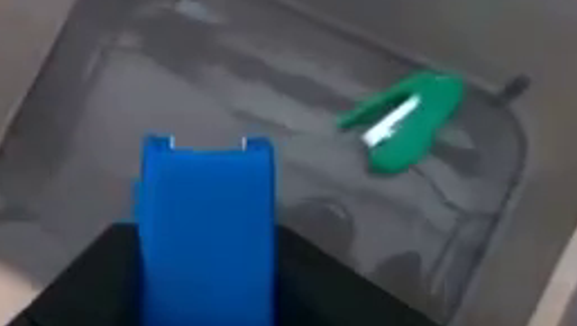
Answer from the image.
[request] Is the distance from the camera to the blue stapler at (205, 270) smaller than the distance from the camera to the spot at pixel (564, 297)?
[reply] yes
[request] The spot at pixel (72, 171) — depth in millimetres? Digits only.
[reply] 270
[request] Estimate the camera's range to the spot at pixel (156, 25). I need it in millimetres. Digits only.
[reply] 276
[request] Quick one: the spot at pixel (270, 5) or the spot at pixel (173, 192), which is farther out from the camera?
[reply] spot at pixel (270, 5)
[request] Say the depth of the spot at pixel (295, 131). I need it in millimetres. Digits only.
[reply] 272
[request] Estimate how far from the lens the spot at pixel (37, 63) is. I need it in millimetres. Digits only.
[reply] 272
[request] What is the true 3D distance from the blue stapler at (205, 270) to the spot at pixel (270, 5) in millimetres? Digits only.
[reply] 198
